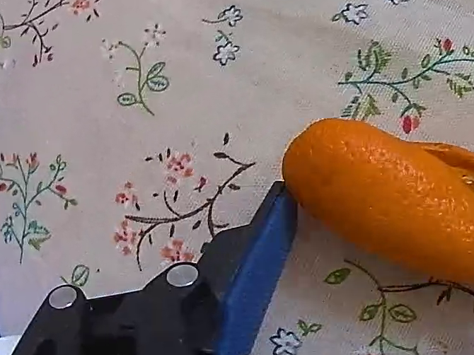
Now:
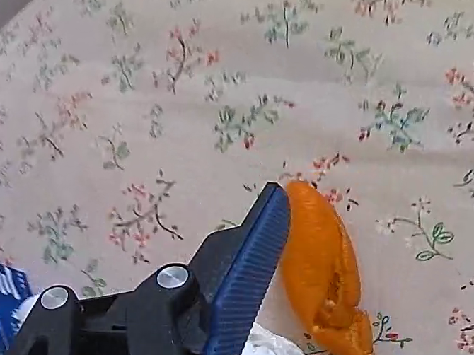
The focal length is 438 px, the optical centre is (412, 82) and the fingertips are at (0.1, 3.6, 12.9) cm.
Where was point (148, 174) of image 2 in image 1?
[202, 136]
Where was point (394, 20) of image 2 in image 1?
out of view
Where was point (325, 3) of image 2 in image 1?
out of view
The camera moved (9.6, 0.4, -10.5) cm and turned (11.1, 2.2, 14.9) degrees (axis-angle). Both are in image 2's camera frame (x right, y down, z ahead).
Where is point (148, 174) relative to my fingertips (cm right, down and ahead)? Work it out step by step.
Same point in image 1: (202, 136)
Lens distortion: too large to triangulate
Estimated depth ≈ 22.6 cm
Right of the camera ≈ -16.0 cm
Down from the camera ≈ 5.6 cm
Offset = (right, down, depth) - fingertips = (-16.0, 5.6, 22.6) - (0.1, 3.6, 12.9) = (-16.1, 2.0, 9.7) cm
Between the fingers? no
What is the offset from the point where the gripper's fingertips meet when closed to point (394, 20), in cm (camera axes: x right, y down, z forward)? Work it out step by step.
Same point in image 1: out of view, so can't triangulate
Estimated depth ≈ 29.1 cm
Right of the camera = (x - centre x) * depth / focal length = (394 - 412) * 29.1 / 438 = -1.2 cm
Down from the camera = (y - centre y) * depth / focal length = (20 - 82) * 29.1 / 438 = -4.1 cm
Offset = (right, down, depth) - fingertips = (-1.2, -4.1, 29.1) - (0.1, 3.6, 12.9) = (-1.3, -7.7, 16.2) cm
Between the fingers? no
